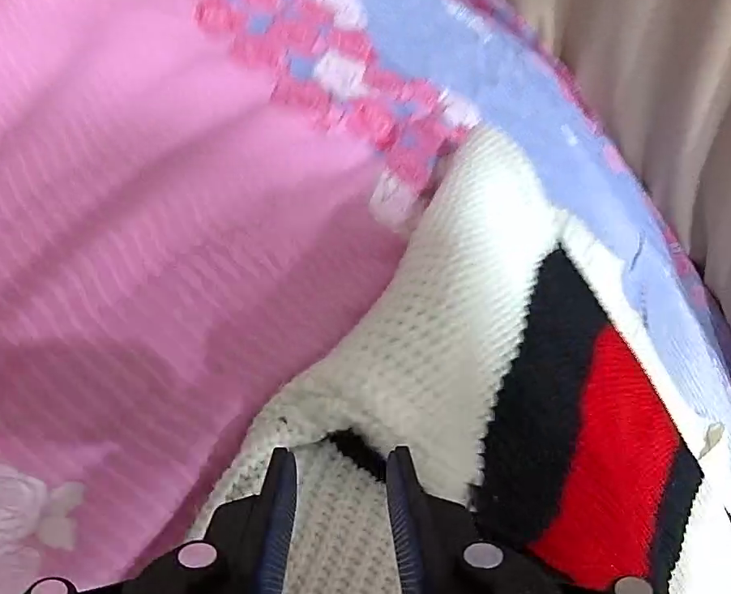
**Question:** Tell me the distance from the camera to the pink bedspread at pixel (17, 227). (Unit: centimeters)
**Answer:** roughly 13.8 cm

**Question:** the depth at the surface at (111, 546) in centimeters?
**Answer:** roughly 12.0 cm

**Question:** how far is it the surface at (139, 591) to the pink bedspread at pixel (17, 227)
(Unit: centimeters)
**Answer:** roughly 13.3 cm

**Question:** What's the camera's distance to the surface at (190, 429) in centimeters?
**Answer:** roughly 14.8 cm

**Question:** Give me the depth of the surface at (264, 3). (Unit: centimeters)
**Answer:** roughly 25.2 cm

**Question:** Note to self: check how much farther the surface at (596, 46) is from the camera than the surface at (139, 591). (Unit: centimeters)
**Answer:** roughly 37.9 cm

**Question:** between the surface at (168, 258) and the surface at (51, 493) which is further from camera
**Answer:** the surface at (168, 258)

